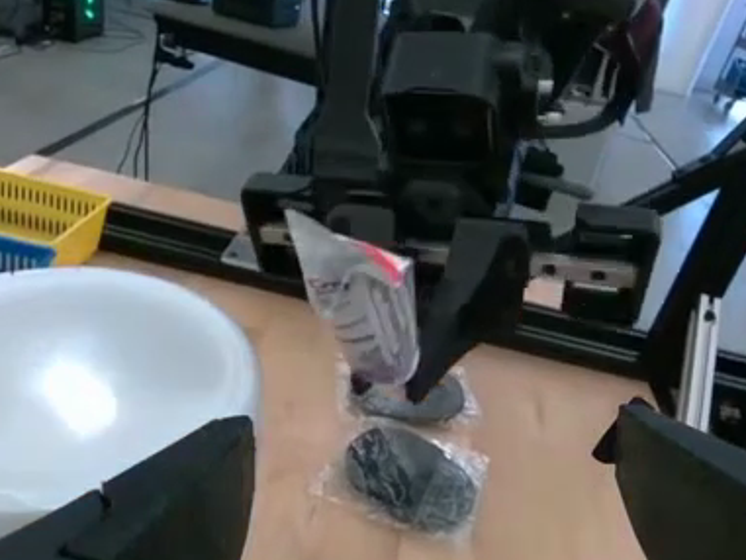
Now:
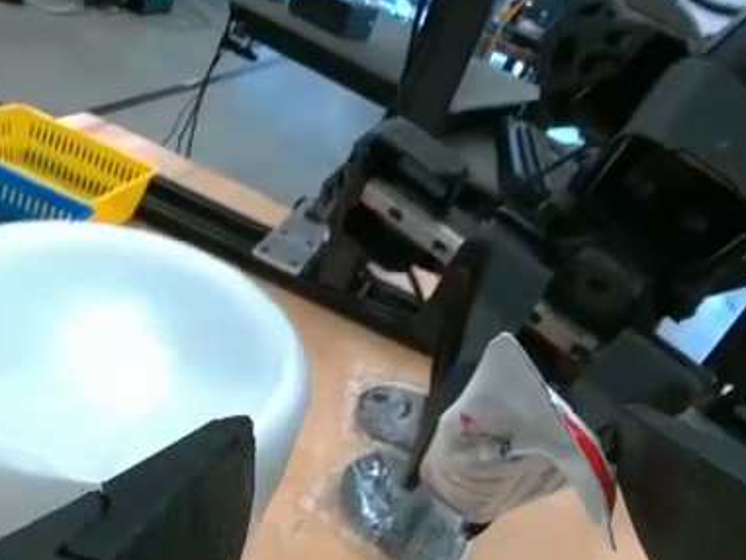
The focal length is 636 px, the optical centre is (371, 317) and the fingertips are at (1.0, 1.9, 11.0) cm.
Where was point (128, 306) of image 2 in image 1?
[80, 340]
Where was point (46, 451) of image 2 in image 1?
[15, 489]
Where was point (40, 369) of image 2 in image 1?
[3, 416]
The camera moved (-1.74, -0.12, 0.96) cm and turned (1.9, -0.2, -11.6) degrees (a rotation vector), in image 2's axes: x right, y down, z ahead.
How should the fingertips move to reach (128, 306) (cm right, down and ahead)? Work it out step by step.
Match in image 1: (80, 340)
Lens distortion: small
Without the rotation = (80, 340) rotated by (-1.9, 0.2, 11.6) degrees = (82, 302)
Disparity in x = 82 - 128 = -46 px
Pixels from centre = 82 - 371 = -289 px
Depth = (focal length × move right - pixels from centre × move ahead) / disparity = (636 × (-1.74) - (-289) × 0.96) / (-46) = (-1106.64 - (-277.44)) / (-46) = -829.2 / (-46) = 18.0 cm
Right of the camera = (x - centre x) × depth / focal length = (128 - 371) × 18.0 / 636 = -6.9 cm
Down from the camera = (y - centre y) × depth / focal length = (306 - 317) × 18.0 / 636 = -0.3 cm
Offset = (right, down, depth) - fingertips = (-6.9, -0.3, 18.0) - (1.0, 1.9, 11.0) = (-7.9, -2.2, 7.0) cm
Between the fingers? no
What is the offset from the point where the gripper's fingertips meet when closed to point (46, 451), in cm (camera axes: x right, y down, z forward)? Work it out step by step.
Match in image 1: (15, 489)
Lens distortion: small
Without the rotation = (15, 489) rotated by (-1.9, 0.2, 11.6) degrees = (-14, 436)
Disparity in x = -14 - 46 = -60 px
Pixels from centre = -14 - 371 = -385 px
Depth = (focal length × move right - pixels from centre × move ahead) / disparity = (636 × (-1.74) - (-385) × 0.96) / (-60) = (-1106.64 - (-369.6)) / (-60) = -737.04 / (-60) = 12.3 cm
Right of the camera = (x - centre x) × depth / focal length = (46 - 371) × 12.3 / 636 = -6.3 cm
Down from the camera = (y - centre y) × depth / focal length = (451 - 317) × 12.3 / 636 = 2.6 cm
Offset = (right, down, depth) - fingertips = (-6.3, 2.6, 12.3) - (1.0, 1.9, 11.0) = (-7.3, 0.7, 1.3) cm
Between the fingers? no
